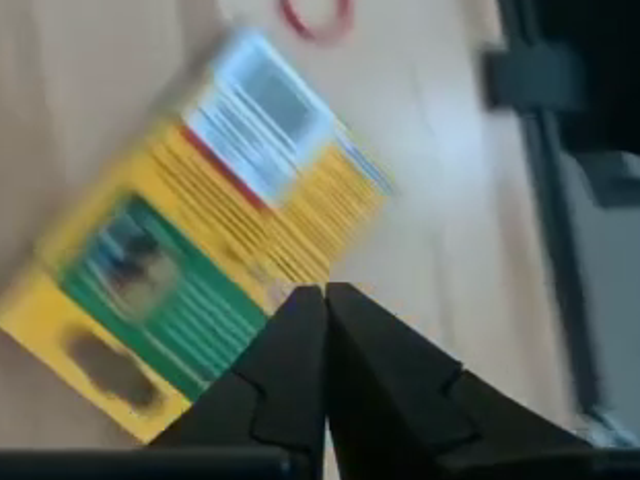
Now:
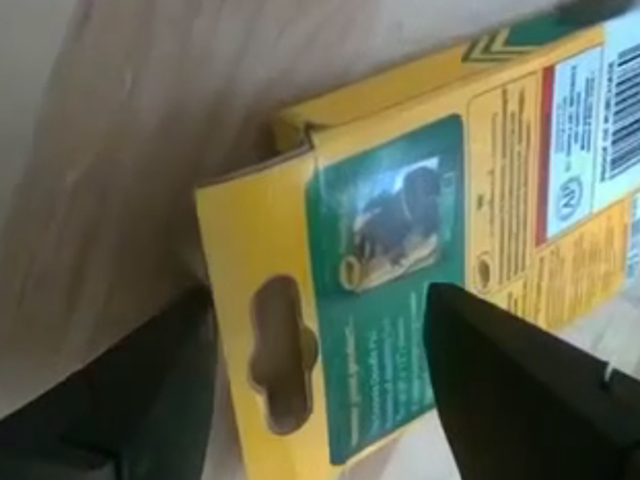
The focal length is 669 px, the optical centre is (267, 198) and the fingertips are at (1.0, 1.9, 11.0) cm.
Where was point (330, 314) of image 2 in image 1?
[125, 334]
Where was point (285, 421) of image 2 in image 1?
[143, 403]
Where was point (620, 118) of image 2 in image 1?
[273, 109]
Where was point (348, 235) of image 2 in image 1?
[103, 291]
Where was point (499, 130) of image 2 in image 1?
[169, 178]
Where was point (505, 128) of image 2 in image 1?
[173, 174]
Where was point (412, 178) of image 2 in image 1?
[124, 240]
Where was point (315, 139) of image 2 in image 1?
[43, 256]
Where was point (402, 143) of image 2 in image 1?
[101, 226]
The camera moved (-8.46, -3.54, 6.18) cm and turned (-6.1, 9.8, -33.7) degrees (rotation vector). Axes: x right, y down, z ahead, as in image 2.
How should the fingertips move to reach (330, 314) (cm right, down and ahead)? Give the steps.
Same point in image 1: (125, 334)
Lens distortion: small
Corrected for the turn = (125, 334) rotated by (6.1, -9.8, 33.7) degrees = (-27, 131)
Parallax in x = -27 - 330 = -357 px
Pixels from centre = -27 - 267 = -294 px
Depth = (focal length × move right - pixels from centre × move ahead) / parallax = (669 × (-8.46) - (-294) × 6.18) / (-357) = (-5659.74 - (-1816.92)) / (-357) = -3842.82 / (-357) = 10.8 cm
Right of the camera = (x - centre x) × depth / focal length = (330 - 267) × 10.8 / 669 = 1.0 cm
Down from the camera = (y - centre y) × depth / focal length = (314 - 198) × 10.8 / 669 = 1.9 cm
Offset = (right, down, depth) - fingertips = (1.0, 1.9, 10.8) - (1.0, 1.9, 11.0) = (0.0, 0.0, -0.2) cm
Between the fingers? yes
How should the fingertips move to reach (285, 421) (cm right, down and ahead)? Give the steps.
Same point in image 1: (143, 403)
Lens distortion: small
Corrected for the turn = (143, 403) rotated by (6.1, -9.8, 33.7) degrees = (-49, 201)
Parallax in x = -49 - 285 = -334 px
Pixels from centre = -49 - 267 = -316 px
Depth = (focal length × move right - pixels from centre × move ahead) / parallax = (669 × (-8.46) - (-316) × 6.18) / (-334) = (-5659.74 - (-1952.88)) / (-334) = -3706.86 / (-334) = 11.1 cm
Right of the camera = (x - centre x) × depth / focal length = (285 - 267) × 11.1 / 669 = 0.3 cm
Down from the camera = (y - centre y) × depth / focal length = (421 - 198) × 11.1 / 669 = 3.7 cm
Offset = (right, down, depth) - fingertips = (0.3, 3.7, 11.1) - (1.0, 1.9, 11.0) = (-0.7, 1.8, 0.1) cm
Between the fingers? maybe
